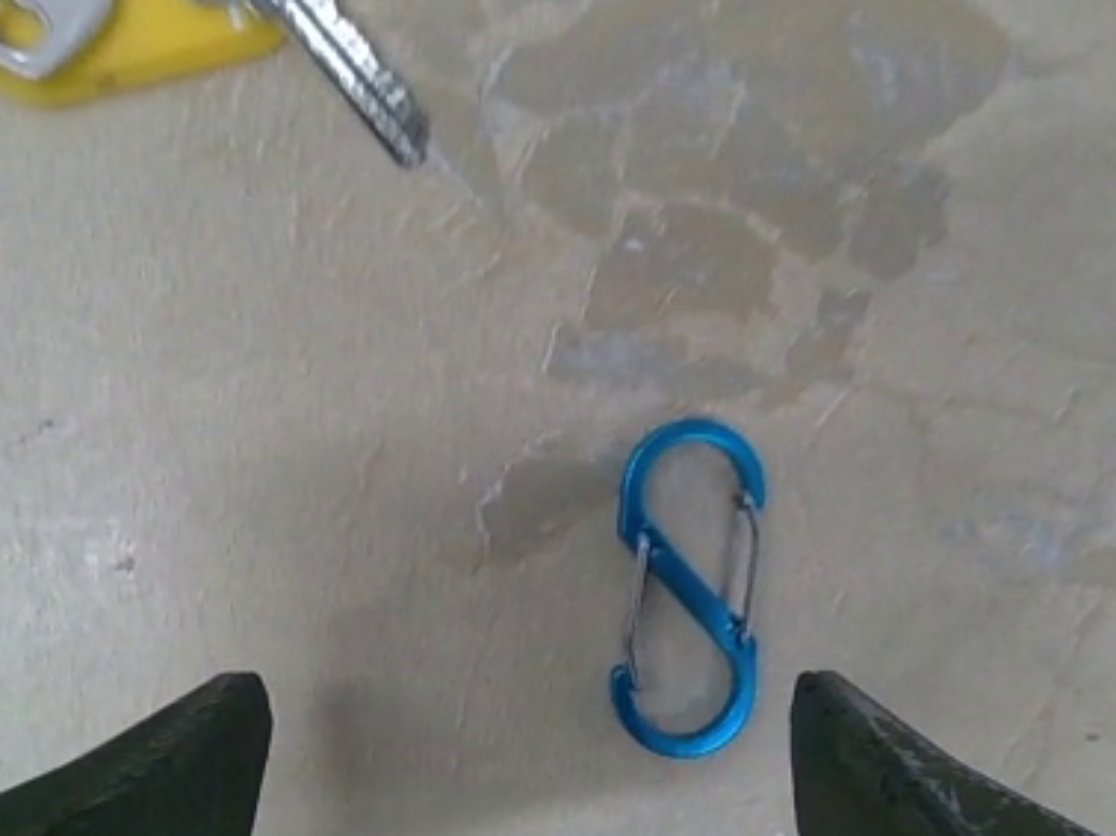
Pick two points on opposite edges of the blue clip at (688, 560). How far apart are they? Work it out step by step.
Real span: about 5.2 cm
Edge pixels: (682, 758), (693, 418)
Apparent span = sqrt((693 - 682)^2 + (758 - 418)^2) = 340 px
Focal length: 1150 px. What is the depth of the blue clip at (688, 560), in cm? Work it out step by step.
Depth = focal length * real span / apparent span = 1150 * 5.2 / 340 = 17.6 cm
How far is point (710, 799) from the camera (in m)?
0.183
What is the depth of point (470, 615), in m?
0.175
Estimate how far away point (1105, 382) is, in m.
0.190
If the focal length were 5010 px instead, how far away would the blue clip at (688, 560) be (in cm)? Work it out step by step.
Depth = focal length * real span / apparent span = 5010 * 5.2 / 340 = 76.6 cm
